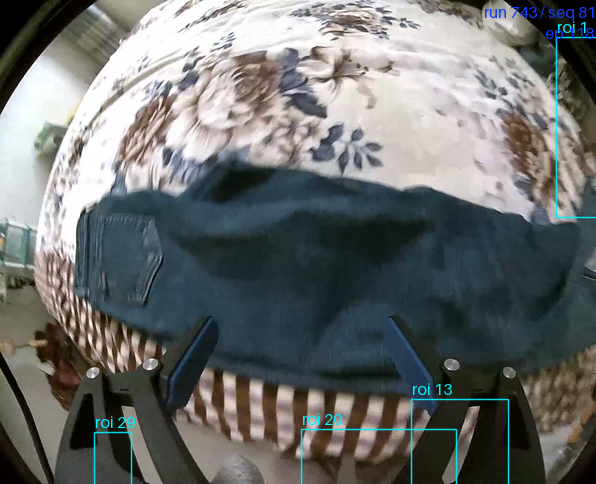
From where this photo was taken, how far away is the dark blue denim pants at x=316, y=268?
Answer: ~0.185 meters
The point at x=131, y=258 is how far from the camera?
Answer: ~0.222 meters
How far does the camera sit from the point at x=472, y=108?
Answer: ~0.185 meters
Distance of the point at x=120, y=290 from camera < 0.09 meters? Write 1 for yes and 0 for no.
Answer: 0
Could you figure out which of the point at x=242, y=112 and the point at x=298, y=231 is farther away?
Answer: the point at x=242, y=112
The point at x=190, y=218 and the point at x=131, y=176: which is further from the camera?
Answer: the point at x=131, y=176
